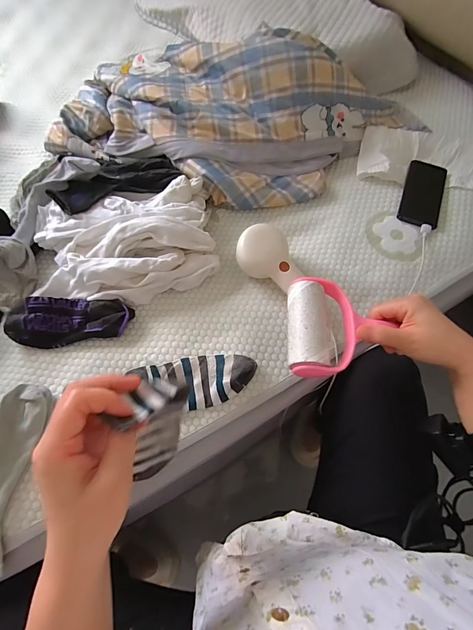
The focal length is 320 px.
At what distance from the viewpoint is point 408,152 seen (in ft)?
2.05

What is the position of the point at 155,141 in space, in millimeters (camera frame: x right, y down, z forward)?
(-149, -321, 597)

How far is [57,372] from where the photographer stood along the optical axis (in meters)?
0.48

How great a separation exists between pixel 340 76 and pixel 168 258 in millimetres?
475

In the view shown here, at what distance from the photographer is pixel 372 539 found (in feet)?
1.29

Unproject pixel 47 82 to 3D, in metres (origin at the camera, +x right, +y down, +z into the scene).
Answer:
(-0.474, -0.585, 0.808)

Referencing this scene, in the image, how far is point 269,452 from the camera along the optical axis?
1454mm

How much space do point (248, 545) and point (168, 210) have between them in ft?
1.62

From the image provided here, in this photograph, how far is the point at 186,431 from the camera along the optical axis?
0.44 meters

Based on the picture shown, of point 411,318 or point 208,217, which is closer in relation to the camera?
point 411,318

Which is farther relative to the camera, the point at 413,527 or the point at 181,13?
the point at 181,13

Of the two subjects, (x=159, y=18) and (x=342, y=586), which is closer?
(x=342, y=586)

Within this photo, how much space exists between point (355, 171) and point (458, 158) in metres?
0.20

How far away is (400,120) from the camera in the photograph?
26.61 inches

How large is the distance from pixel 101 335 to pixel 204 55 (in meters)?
0.54

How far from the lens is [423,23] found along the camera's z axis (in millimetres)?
727

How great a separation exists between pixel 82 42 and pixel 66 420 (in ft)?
3.53

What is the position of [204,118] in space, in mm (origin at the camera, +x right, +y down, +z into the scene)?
(-58, -353, 578)

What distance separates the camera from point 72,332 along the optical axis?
492 mm

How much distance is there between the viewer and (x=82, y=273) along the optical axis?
49.1cm

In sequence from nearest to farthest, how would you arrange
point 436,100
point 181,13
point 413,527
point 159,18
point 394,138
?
point 413,527 < point 394,138 < point 436,100 < point 181,13 < point 159,18

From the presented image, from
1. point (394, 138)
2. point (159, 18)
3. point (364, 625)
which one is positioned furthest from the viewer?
point (159, 18)

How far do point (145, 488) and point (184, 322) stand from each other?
0.23 metres
